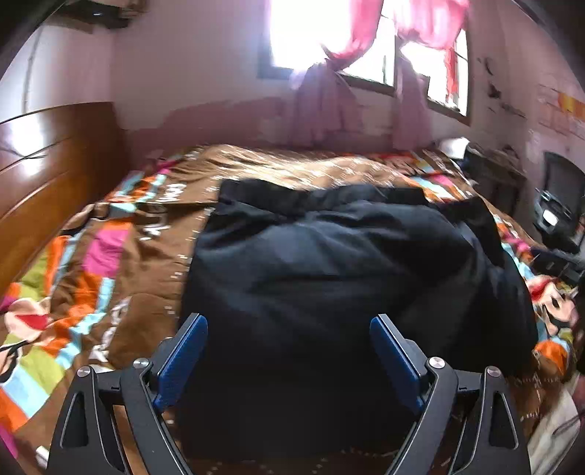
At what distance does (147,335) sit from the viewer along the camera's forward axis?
219 millimetres

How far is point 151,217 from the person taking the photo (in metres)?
0.50

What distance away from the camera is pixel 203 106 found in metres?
1.07

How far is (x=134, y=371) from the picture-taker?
0.185 ft

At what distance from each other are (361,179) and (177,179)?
64.2 centimetres

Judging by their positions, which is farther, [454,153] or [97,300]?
[454,153]

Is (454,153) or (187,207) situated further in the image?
(454,153)

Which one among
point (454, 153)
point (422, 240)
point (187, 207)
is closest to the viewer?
point (422, 240)

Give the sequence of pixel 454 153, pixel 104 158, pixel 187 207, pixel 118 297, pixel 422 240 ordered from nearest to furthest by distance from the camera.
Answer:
1. pixel 422 240
2. pixel 118 297
3. pixel 187 207
4. pixel 104 158
5. pixel 454 153

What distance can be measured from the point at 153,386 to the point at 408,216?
0.733 feet

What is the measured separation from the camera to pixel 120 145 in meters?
0.96

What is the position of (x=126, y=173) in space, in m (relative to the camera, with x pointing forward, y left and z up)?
(1.040, 0.976, 0.399)

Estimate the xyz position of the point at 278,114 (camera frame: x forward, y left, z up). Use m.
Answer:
(1.184, 0.080, 0.716)

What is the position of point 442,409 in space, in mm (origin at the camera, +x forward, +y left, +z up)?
(41, -46, -50)

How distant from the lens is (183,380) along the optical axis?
72 mm

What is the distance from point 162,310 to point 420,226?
1.006ft

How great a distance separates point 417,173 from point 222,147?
1.05m

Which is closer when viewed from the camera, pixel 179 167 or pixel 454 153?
pixel 179 167

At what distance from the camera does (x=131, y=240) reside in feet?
1.45

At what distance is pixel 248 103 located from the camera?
1.12m

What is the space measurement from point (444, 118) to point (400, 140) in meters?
0.56

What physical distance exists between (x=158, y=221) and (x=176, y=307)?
1.091ft

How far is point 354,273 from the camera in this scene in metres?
0.17
